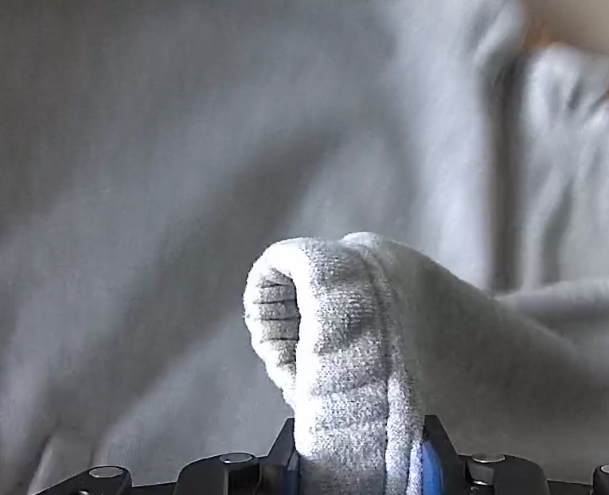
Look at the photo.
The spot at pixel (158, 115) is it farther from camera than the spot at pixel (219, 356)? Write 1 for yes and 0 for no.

1

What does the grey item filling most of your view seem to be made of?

It seems to be made of soft fabric.

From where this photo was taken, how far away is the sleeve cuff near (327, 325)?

approx. 12.6 centimeters

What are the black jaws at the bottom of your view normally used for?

Gripping and holding things.

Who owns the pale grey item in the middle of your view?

I can't tell from the photo.

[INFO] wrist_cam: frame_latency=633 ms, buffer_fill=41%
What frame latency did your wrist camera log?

The logged frame latency was 633 ms.

